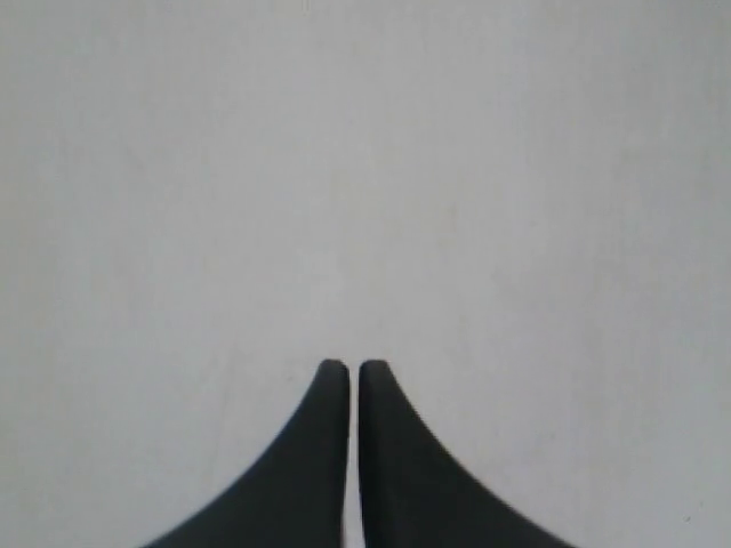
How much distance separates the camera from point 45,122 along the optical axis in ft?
0.49

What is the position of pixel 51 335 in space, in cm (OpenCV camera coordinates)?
(-8.8, 2.4, 16.0)

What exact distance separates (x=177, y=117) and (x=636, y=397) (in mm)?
216

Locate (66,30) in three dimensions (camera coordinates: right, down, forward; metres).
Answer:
(-0.076, -0.056, 0.145)

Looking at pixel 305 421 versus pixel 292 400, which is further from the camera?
pixel 292 400

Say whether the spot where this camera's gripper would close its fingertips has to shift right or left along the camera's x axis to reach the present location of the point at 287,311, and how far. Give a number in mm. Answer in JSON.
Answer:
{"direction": "left", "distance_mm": 24}

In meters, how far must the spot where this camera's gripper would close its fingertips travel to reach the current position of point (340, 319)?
0.07

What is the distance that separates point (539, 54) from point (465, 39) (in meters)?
0.03

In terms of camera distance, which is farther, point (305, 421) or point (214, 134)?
point (214, 134)

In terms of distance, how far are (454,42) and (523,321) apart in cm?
10.5

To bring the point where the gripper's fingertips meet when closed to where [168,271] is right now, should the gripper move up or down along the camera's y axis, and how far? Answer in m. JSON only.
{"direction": "up", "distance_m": 0.026}

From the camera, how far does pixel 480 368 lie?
21.3 cm

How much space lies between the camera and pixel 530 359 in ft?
0.72

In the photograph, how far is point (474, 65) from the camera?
18.6 centimetres

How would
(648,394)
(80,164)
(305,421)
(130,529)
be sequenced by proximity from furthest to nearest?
(648,394)
(130,529)
(80,164)
(305,421)

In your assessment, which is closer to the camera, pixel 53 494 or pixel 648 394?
pixel 53 494

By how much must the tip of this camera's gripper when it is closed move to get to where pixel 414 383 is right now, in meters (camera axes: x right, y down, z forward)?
(0.019, 0.016, 0.084)

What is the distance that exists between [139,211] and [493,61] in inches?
4.80

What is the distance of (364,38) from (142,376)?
12.3 cm

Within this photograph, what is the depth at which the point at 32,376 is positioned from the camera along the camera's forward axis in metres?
0.16

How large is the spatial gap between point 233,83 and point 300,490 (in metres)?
0.12

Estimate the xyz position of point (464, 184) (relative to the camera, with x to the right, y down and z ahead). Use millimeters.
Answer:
(35, -23, 194)

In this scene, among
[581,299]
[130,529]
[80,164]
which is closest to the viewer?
[80,164]

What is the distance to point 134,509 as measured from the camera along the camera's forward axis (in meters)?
0.18

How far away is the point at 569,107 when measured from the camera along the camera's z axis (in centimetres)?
20.2

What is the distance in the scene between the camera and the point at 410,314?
0.649ft

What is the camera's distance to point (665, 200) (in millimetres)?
227
